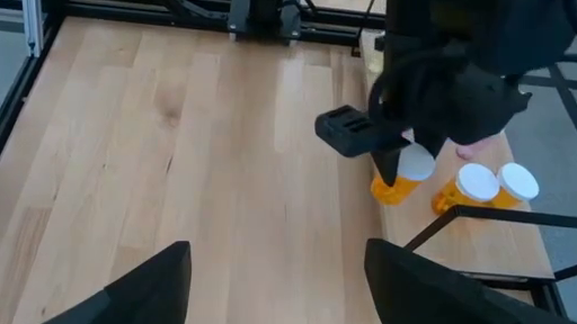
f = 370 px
Coming at the bottle seen at (417, 162) from the side opposite the gripper: is that from the right or left in the image?
Answer: Right.
Reading the photo left to right like a line of English text, do you come to the bottle seen at (417, 162) after or before the photo's centre?
Answer: After.
If the robot grabbed at the view's centre and missed the white cap seen at (516, 180), on which side of the white cap seen at (516, 180) did that attempt land, left or right?
Answer: Left.
